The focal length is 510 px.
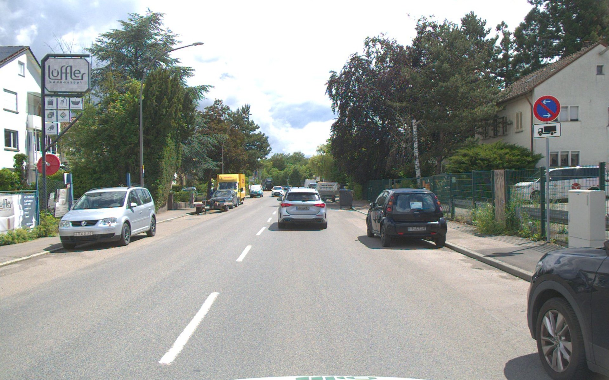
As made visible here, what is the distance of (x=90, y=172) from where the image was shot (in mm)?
31686

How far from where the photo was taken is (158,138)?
31.4 meters

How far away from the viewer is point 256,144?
74.9 metres

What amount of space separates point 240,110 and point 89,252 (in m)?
62.3

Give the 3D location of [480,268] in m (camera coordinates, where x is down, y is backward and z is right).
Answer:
(1.48, -9.79, 3.27)

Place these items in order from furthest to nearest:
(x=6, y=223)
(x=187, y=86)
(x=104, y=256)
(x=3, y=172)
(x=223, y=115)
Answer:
(x=223, y=115) > (x=187, y=86) > (x=3, y=172) > (x=6, y=223) > (x=104, y=256)

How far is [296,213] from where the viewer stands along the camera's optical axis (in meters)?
17.6

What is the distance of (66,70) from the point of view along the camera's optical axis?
1906 cm

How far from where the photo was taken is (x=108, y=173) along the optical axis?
105 feet

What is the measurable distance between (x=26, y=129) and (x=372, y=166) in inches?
1090

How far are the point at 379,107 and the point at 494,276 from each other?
32.0 metres

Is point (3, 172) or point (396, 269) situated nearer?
point (396, 269)

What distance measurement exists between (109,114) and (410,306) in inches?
1168

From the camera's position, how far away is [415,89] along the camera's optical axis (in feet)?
132

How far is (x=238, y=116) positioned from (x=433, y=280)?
2602 inches

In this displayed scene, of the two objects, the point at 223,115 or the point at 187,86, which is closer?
the point at 187,86

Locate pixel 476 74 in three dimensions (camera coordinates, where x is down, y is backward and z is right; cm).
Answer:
(-955, -4557, 1483)

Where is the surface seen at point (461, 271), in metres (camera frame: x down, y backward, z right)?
(1.48, -9.41, 2.80)

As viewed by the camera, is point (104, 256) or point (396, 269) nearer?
point (396, 269)

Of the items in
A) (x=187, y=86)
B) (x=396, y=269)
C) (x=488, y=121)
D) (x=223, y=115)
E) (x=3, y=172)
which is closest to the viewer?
(x=396, y=269)

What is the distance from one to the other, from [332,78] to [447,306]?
3726cm

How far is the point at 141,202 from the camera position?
16.3 meters

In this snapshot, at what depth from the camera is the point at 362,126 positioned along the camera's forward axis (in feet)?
131
